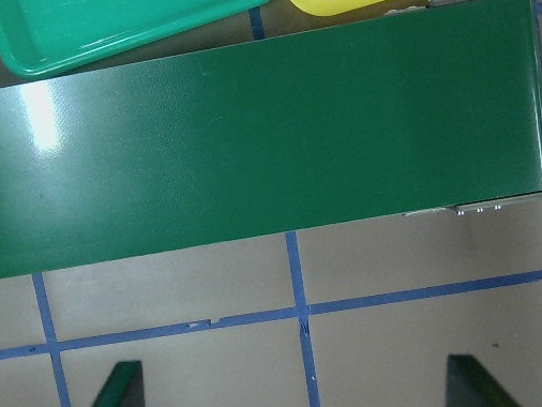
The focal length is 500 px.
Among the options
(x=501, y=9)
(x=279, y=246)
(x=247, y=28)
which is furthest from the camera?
(x=279, y=246)

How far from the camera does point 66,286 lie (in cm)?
47.6

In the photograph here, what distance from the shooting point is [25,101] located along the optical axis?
0.381m

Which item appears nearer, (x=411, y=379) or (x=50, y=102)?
(x=50, y=102)

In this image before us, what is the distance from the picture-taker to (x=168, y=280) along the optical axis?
47.5 cm

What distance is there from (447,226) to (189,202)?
239 millimetres

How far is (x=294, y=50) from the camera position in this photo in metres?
0.374

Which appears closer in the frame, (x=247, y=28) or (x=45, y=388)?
(x=247, y=28)

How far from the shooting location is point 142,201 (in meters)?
0.391

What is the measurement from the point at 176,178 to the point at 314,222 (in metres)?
0.114

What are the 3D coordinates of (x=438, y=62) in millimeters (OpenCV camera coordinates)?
(126, -106, 376)

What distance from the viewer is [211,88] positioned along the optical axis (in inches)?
14.91

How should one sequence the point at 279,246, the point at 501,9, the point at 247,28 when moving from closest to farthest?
the point at 501,9, the point at 247,28, the point at 279,246

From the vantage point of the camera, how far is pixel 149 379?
491 millimetres

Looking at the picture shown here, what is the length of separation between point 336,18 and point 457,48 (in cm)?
11.1

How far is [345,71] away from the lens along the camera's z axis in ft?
1.236

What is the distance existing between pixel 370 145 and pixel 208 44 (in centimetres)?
17.3

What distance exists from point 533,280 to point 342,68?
275mm

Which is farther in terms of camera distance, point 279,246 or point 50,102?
point 279,246

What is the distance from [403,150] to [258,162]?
0.365ft

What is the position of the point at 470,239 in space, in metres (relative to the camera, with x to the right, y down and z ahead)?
(0.184, 0.033, 0.467)

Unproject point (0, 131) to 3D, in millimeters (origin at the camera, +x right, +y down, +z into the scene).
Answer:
(-213, -57, 384)

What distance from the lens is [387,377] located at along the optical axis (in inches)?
19.26
